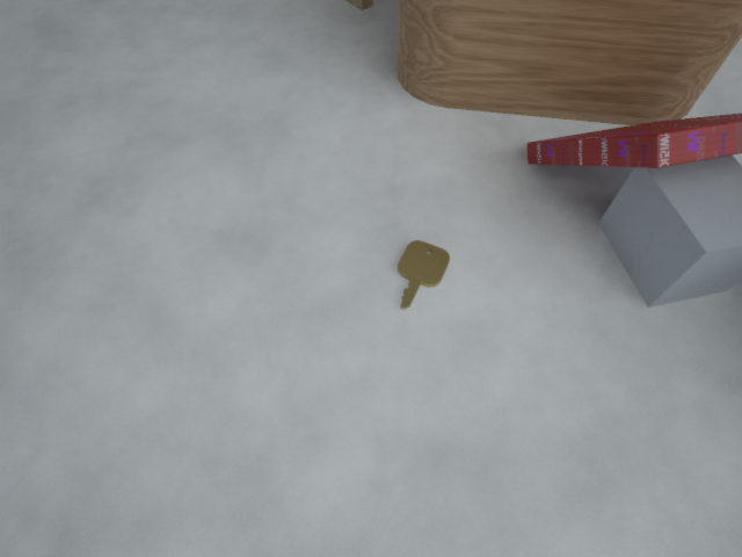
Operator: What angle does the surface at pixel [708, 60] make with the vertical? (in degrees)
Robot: 0
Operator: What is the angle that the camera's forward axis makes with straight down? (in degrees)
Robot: 31
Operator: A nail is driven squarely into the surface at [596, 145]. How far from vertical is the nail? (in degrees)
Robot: 90
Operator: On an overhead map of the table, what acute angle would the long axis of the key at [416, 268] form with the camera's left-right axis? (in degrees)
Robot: 65
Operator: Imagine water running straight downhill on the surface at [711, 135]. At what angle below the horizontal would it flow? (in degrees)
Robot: 47
